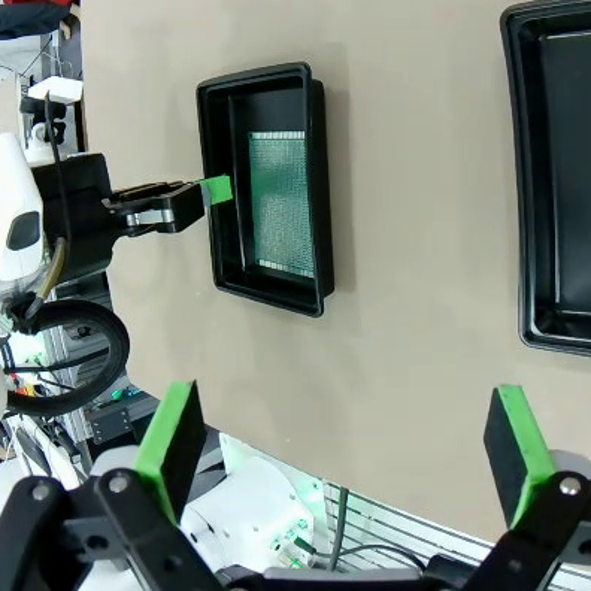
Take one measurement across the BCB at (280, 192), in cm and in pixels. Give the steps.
Real span: about 11.9 cm
Edges: (277, 132), (285, 272)
Span in the image = sqrt((285 - 277)^2 + (272 - 132)^2) = 140 px
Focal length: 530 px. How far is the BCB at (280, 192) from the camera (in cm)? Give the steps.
Distance = focal length * real span / span in the image = 530 * 11.9 / 140 = 45.0 cm
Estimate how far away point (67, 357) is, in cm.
154.3
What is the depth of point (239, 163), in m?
0.471
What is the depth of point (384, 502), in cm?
44.0
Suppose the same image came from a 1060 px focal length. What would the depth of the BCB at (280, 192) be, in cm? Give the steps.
Distance = focal length * real span / span in the image = 1060 * 11.9 / 140 = 90.1 cm
